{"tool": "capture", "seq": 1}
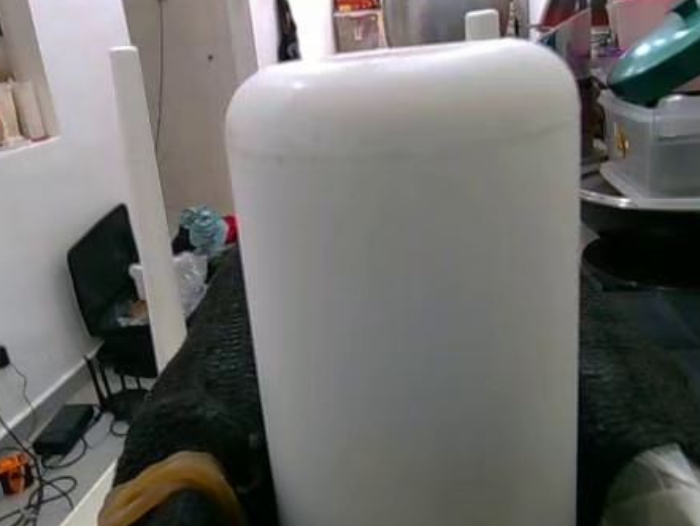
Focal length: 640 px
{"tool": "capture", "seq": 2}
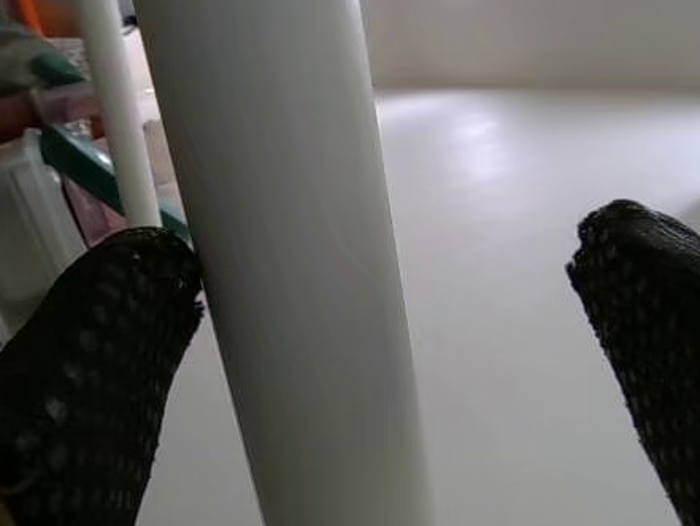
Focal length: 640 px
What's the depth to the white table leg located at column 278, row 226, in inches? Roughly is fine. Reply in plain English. Close to 3 inches.
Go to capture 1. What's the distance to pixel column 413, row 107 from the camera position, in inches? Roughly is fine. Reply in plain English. Roughly 3 inches.
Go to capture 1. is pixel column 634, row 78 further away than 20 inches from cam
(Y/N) Y
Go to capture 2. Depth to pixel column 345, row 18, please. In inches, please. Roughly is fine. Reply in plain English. Roughly 3 inches from the viewpoint.
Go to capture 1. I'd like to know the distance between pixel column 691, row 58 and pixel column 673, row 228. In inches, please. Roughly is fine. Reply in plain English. Estimated: 9 inches.
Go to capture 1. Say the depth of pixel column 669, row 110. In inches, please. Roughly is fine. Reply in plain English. Roughly 34 inches.
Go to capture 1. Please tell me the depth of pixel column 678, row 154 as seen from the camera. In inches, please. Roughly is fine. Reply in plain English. 34 inches from the camera.
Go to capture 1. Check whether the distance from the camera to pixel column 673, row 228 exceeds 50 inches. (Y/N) N
